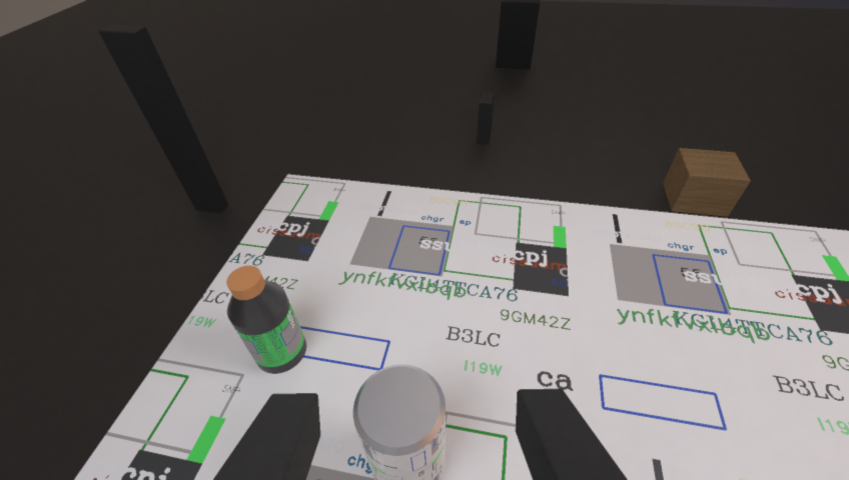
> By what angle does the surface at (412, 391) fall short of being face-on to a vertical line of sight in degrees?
0 degrees
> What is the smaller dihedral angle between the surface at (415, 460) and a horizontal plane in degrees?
90 degrees
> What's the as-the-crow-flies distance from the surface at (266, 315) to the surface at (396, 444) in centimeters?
18.1 centimeters
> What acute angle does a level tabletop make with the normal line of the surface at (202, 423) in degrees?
90 degrees
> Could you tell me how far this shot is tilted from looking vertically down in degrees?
45 degrees
